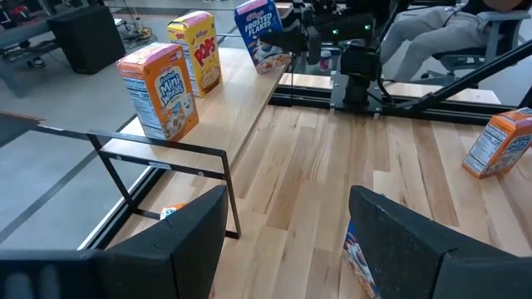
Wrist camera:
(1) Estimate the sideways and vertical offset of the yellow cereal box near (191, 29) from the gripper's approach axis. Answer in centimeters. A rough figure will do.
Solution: 13 centimeters to the left, 9 centimeters up.
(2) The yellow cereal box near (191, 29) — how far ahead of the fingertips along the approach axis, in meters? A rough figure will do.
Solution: 0.36 meters.
